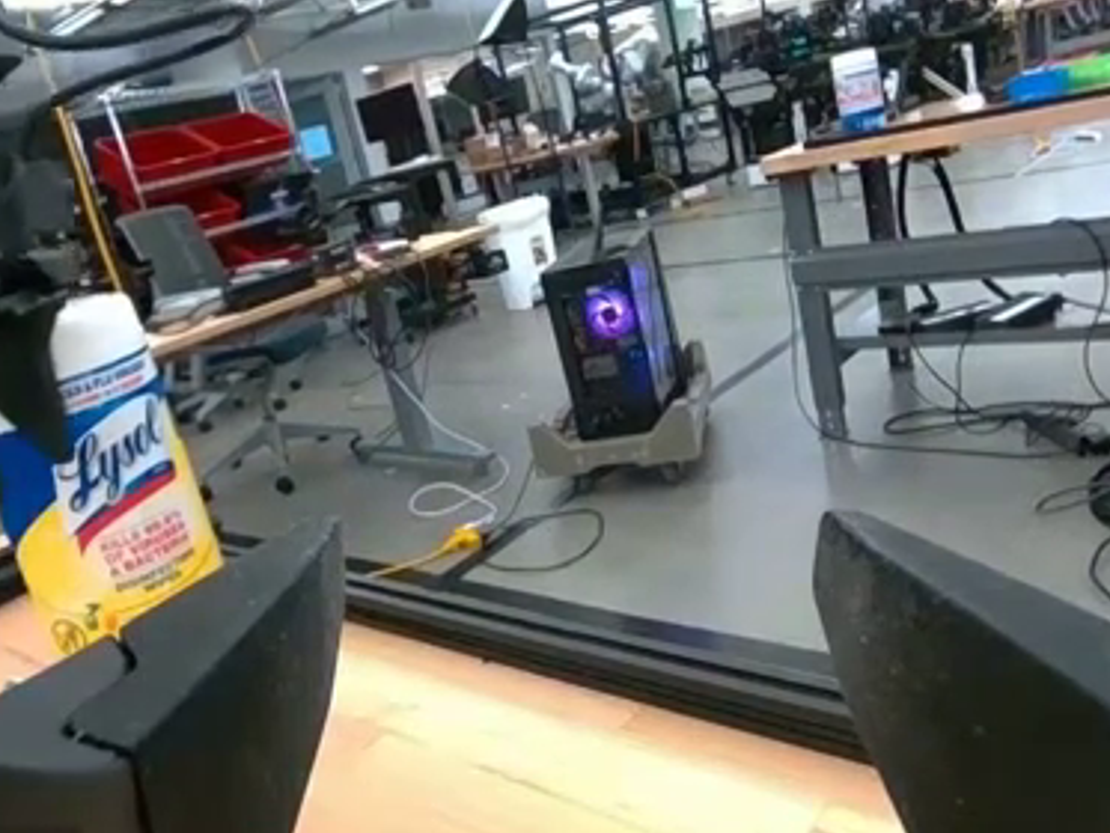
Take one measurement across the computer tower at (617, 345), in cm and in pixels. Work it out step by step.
Real size ≈ 47.8 cm
Endpoints: (598, 259), (637, 433)
Size in pixels = √((637 - 598)² + (433 - 259)²) = 178 px
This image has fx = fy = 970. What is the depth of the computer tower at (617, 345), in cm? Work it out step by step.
Depth = focal length · real size / size in pixels = 970 · 47.8 / 178 = 260.5 cm
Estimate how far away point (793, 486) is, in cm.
240.4
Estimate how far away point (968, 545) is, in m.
1.959
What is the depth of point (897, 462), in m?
2.393
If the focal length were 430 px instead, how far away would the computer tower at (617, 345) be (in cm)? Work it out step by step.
Depth = focal length · real size / size in pixels = 430 · 47.8 / 178 = 115.5 cm
